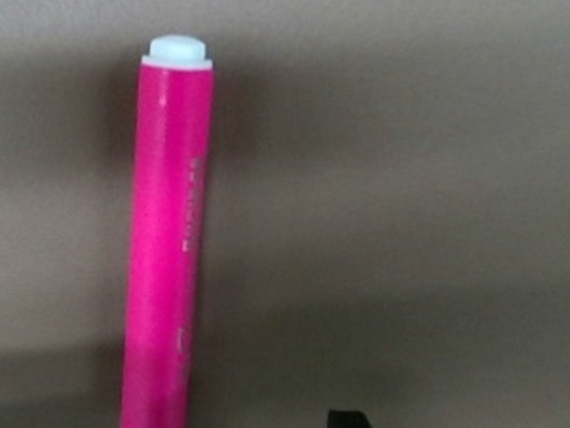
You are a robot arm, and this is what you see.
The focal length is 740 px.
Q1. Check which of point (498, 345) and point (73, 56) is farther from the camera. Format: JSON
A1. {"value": "point (498, 345)"}

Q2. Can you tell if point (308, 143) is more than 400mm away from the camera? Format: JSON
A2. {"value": false}

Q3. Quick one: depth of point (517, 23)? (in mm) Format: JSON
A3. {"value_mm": 166}

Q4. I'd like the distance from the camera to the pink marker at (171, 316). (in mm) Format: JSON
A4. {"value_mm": 160}

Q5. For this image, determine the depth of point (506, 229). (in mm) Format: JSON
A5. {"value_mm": 180}

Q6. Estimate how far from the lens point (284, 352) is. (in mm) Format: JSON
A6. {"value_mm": 181}

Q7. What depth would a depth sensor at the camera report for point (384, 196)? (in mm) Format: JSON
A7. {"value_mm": 173}

